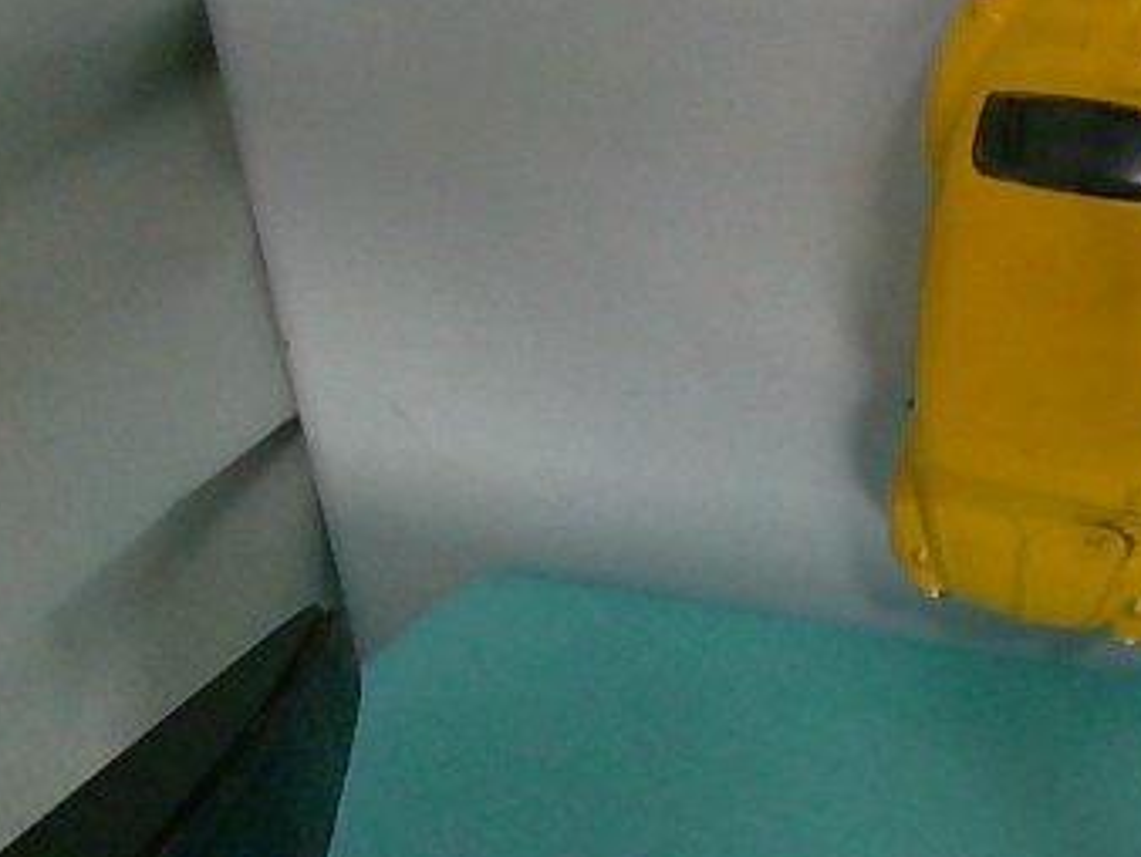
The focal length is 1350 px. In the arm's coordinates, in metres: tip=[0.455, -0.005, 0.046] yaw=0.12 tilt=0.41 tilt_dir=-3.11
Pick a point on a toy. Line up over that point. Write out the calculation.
Toy: pixel (1112, 79)
Where the gripper would land: (1080, 235)
Error right in the picture ~ -0.001 m
Error up in the picture ~ 0.016 m
Picture right, in the arm's axes = (cos(yaw), sin(yaw)) = (cos(0.12), sin(0.12)) = (0.993, 0.120)
Picture up, in the arm's axes = (-sin(yaw), cos(yaw)) = (-0.120, 0.993)
Move = error right * picture right + error up * picture up = -0.001 * (0.993, 0.120) + 0.016 * (-0.120, 0.993) = (-0.003, 0.016) m
Goal = tip + move = (0.455, -0.005) + (-0.003, 0.016) = (0.452, 0.011) m
Length of the move = sqrt((-0.003)**2 + 0.016**2) = 0.016 m
Lined up before moving (within 0.02 m)? 0.016 < 0.02, so yes
